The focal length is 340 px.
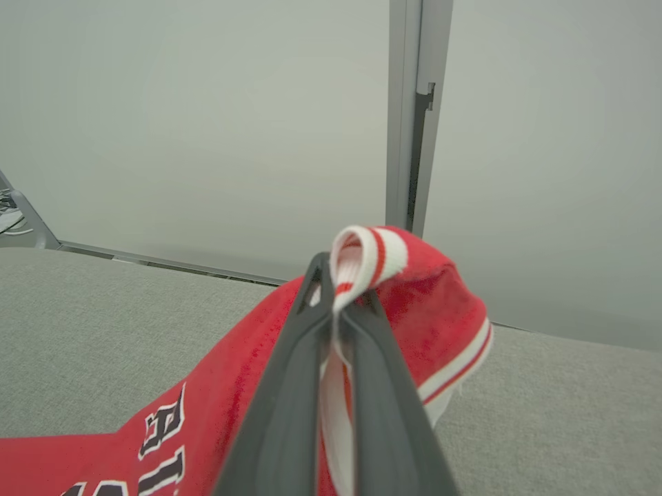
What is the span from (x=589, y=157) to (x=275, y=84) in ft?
1.425

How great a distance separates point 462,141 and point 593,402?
1.085 ft

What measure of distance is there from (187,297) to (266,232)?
12.14 inches

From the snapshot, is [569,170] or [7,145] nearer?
[569,170]

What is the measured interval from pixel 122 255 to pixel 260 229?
483 mm

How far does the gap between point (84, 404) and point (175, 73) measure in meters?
0.481

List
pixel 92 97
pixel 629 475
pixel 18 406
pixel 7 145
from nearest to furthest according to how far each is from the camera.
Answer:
pixel 629 475, pixel 18 406, pixel 92 97, pixel 7 145

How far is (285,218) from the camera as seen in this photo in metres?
0.647

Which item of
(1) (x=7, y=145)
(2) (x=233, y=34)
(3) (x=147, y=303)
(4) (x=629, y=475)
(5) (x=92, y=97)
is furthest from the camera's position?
(1) (x=7, y=145)

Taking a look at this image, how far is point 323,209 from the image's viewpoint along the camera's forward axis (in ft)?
1.993

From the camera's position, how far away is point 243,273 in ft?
2.592

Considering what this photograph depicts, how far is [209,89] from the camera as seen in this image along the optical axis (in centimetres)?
53.1

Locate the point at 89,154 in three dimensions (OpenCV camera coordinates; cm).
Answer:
(-51.0, -19.8, 71.4)

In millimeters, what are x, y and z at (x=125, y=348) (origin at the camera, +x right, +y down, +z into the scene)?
(-201, 99, 331)

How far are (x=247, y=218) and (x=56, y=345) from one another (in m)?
0.391

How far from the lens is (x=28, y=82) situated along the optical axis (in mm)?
646

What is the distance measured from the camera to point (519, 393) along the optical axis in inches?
10.82

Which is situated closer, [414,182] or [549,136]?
[549,136]

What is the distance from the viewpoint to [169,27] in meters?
0.490

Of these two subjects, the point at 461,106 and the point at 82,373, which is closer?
the point at 82,373

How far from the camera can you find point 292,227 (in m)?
0.657

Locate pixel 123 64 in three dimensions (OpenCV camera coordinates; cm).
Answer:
(-34.4, -30.5, 55.4)

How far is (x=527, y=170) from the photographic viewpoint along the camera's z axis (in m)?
0.449
